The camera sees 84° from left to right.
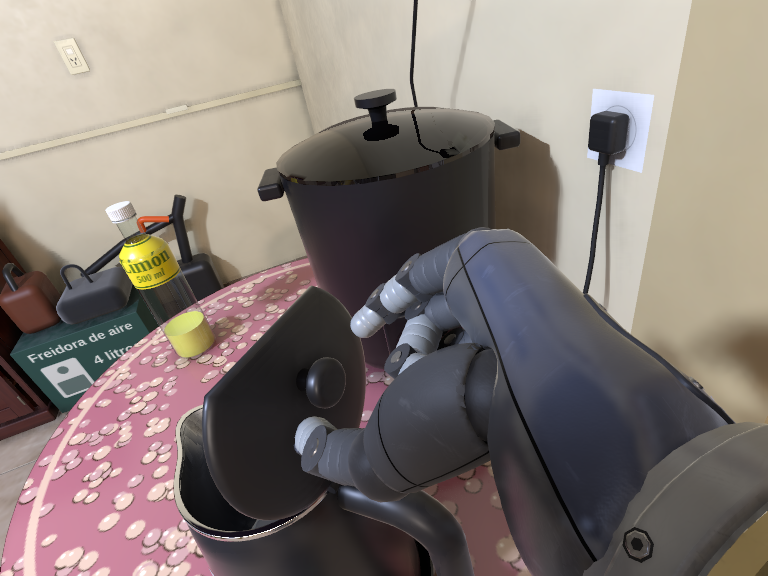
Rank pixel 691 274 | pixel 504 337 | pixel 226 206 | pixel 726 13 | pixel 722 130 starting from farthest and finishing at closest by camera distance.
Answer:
pixel 226 206 > pixel 691 274 > pixel 722 130 > pixel 726 13 > pixel 504 337

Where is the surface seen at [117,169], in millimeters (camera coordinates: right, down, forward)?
(-1167, -519, 1853)

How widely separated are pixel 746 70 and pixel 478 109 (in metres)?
0.40

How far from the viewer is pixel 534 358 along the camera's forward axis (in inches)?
3.37

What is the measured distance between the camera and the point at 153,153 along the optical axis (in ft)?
6.15

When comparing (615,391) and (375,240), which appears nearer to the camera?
(615,391)

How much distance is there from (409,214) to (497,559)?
34.5 cm

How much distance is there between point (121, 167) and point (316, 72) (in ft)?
3.18

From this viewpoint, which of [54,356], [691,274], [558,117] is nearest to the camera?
[691,274]

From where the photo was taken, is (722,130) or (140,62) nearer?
(722,130)

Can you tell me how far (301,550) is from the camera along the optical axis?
0.25 m

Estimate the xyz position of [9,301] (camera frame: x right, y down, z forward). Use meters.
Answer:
(-1.374, 0.050, 1.553)

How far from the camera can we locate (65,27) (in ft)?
5.19

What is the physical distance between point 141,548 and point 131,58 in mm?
1879

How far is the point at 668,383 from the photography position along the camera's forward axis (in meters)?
0.07

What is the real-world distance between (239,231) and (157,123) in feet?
1.95

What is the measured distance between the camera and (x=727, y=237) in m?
0.39

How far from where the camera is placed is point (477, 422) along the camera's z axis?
0.10m

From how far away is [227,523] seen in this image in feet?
1.14

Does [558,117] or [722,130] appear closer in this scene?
[722,130]

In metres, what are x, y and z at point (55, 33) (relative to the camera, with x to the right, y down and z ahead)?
(-1.227, -0.951, 1.580)

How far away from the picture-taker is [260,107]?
194.4 cm

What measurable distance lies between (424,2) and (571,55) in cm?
36.9
